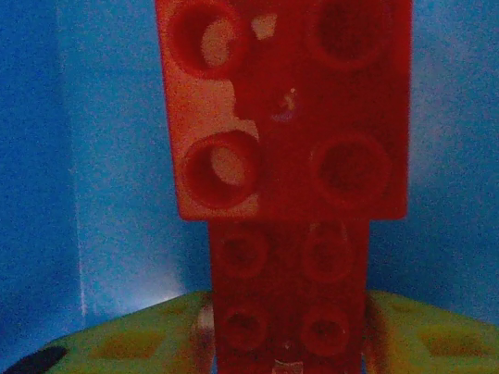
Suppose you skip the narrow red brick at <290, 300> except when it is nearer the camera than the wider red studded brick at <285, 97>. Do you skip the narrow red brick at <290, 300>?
Yes.
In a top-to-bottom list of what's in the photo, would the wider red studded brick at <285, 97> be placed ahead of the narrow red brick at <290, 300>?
Yes.
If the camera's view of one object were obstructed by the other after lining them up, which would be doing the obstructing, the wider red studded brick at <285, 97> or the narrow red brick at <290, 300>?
The wider red studded brick.
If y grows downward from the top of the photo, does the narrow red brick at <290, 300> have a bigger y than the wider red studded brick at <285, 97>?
Yes.
